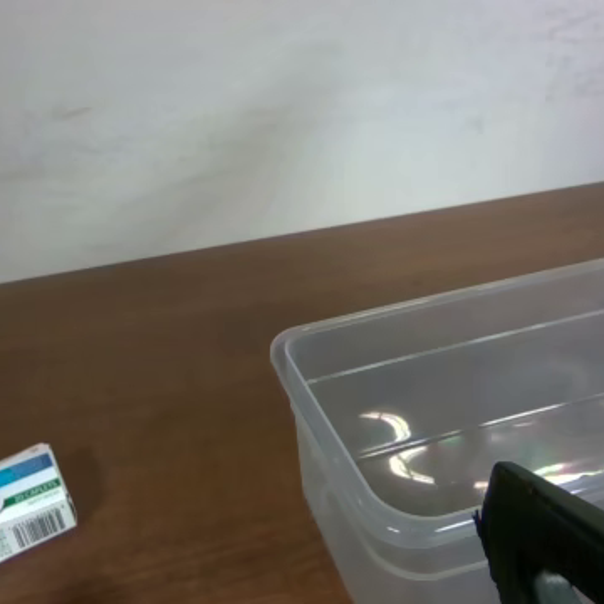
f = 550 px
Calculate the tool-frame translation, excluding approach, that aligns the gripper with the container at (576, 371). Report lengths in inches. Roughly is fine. right by 9 inches / down by 4 inches
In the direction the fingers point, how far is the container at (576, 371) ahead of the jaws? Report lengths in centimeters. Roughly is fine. approx. 21 centimeters
